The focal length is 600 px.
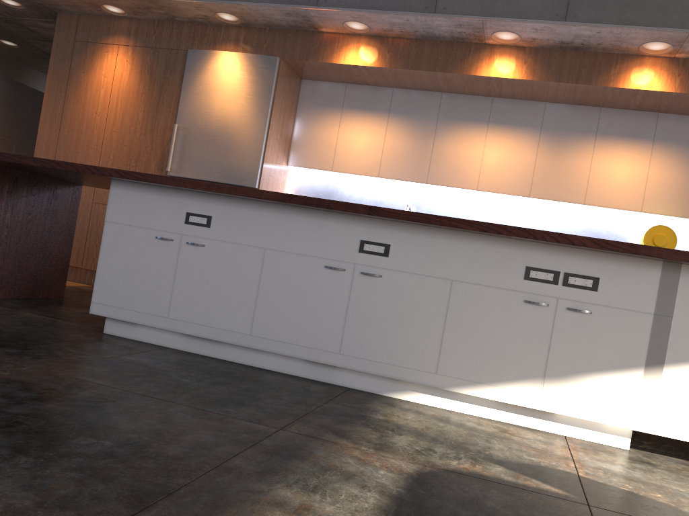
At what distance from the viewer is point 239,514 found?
146 centimetres

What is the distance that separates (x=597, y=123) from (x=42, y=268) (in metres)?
4.80

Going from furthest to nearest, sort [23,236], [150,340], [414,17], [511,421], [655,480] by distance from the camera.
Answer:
[414,17] → [23,236] → [150,340] → [511,421] → [655,480]

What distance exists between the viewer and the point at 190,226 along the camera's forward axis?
133 inches

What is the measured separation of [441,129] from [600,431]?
11.8 ft

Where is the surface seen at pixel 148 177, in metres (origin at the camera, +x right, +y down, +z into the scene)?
(-1.23, -0.52, 3.31)

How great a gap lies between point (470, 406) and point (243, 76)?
13.0 feet

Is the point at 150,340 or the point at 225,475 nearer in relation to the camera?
the point at 225,475

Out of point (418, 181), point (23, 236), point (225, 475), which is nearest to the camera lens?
point (225, 475)

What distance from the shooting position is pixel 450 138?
225 inches

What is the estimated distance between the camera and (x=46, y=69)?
25.4 feet

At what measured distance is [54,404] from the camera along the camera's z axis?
6.79 feet

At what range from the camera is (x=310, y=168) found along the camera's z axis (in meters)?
6.03

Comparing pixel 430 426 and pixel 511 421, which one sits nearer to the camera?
pixel 430 426

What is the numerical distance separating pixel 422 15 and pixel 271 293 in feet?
9.21

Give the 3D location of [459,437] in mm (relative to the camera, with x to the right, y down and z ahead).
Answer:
(384, 711, 2538)

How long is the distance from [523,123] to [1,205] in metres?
4.31

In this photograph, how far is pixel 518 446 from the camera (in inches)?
101

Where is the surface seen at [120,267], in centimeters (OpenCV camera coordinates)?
(-145, -2, 347)

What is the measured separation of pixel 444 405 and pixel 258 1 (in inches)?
152

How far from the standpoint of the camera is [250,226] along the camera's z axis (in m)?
3.28

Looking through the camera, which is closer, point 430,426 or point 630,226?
point 430,426

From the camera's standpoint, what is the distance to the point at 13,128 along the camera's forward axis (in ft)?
23.6
